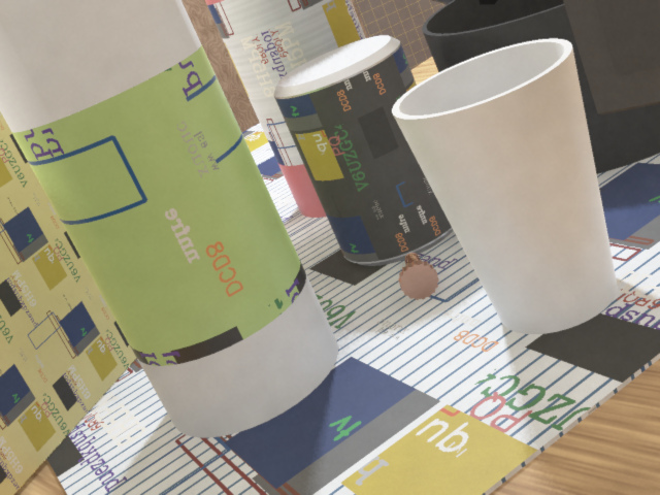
Input: Estimate how far from the lens the cup at (x=518, y=180) is.
Output: 14 inches
Input: For this image, determine the depth of the spot at pixel (x=613, y=314).
Output: 15 inches
Input: Of the two, the bolt at (x=418, y=277) and the spot at pixel (x=17, y=46), which one is farther back?
Output: the bolt at (x=418, y=277)
Input: At what distance from the camera does the can at (x=362, y=151) appear?
Output: 19 inches
Input: How far back from the spot at pixel (x=613, y=80) is the spot at pixel (x=106, y=178) along the optical axis?
Output: 3 inches
